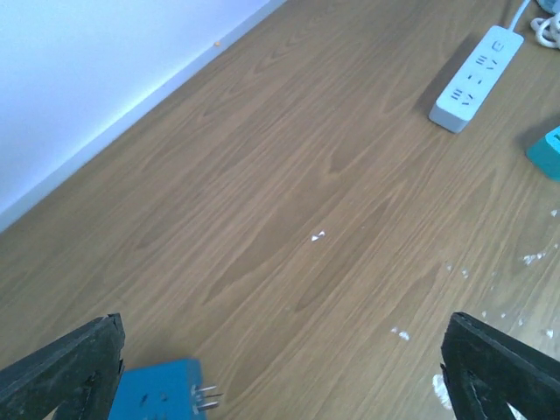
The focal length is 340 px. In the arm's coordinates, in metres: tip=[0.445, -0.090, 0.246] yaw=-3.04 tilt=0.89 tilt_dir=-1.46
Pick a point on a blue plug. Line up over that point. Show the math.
Blue plug: pixel (157, 391)
Where the gripper would land: (284, 364)
Error right in the picture ≈ -0.090 m
Error up in the picture ≈ -0.020 m
Picture right, in the arm's axes = (cos(yaw), sin(yaw)) = (cos(-3.04), sin(-3.04)) = (-0.995, -0.101)
Picture up, in the arm's axes = (-sin(yaw), cos(yaw)) = (0.101, -0.995)
Move = error right · picture right + error up · picture up = -0.090 · (-0.995, -0.101) + (-0.020) · (0.101, -0.995) = (0.088, 0.029) m
Target = tip + move = (0.445, -0.090) + (0.088, 0.029) = (0.533, -0.061) m
Distance to move = √(0.088² + 0.029²) = 0.093 m
Lined up before the move (within 0.02 m)? 0.093 ≥ 0.02, so no
